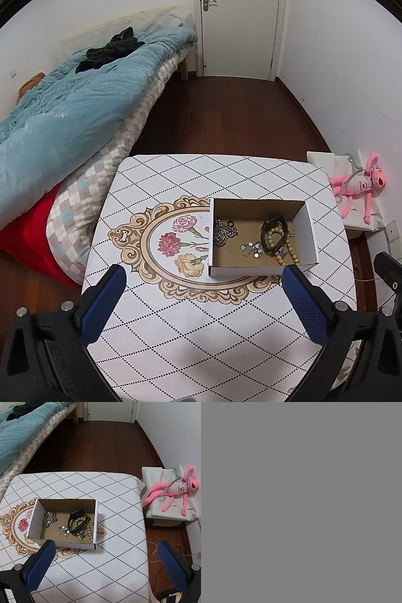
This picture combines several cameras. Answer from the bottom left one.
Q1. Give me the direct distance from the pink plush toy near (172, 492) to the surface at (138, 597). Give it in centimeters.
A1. 67.3 centimeters

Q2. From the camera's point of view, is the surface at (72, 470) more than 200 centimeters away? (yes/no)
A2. no

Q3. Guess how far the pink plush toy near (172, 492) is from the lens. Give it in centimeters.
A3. 69.6 centimeters

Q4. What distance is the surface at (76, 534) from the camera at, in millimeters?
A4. 338 millimeters

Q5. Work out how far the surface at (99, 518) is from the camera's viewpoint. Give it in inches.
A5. 14.6 inches

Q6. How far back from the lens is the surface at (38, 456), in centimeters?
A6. 125.6 centimeters

